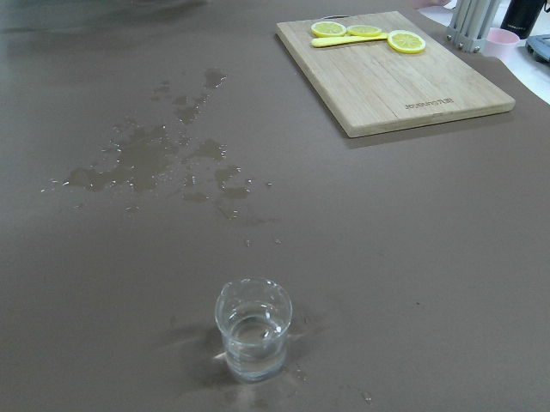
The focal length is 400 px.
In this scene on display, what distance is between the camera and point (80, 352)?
0.296 metres

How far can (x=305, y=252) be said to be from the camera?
1.198ft

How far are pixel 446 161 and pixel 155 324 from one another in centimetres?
35.9

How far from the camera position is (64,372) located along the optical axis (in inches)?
11.22

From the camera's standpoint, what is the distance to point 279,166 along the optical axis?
452mm

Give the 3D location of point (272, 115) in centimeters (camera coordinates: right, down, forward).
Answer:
(-0.4, -11.8, 52.3)

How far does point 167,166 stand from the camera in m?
0.448

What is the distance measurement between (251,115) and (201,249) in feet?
0.743

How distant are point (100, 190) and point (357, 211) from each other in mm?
268

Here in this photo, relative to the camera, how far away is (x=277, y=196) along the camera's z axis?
416mm

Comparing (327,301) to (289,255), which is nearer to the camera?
(327,301)

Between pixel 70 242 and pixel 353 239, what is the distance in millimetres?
264

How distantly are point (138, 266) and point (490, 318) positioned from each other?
29.9cm

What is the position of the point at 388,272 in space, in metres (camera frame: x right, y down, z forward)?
(0.100, 0.060, 0.352)

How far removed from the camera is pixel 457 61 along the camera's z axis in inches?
23.71

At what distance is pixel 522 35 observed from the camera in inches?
37.86

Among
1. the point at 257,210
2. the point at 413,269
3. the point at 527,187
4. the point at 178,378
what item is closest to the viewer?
the point at 178,378

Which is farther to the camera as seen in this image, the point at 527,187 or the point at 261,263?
the point at 527,187

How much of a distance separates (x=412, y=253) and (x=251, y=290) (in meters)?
0.168

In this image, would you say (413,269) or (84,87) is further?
(84,87)

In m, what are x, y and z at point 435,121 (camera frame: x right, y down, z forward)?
(0.203, -0.107, 0.507)

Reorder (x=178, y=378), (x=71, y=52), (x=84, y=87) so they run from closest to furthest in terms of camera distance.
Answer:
1. (x=178, y=378)
2. (x=84, y=87)
3. (x=71, y=52)

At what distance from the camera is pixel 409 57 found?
1.998 ft
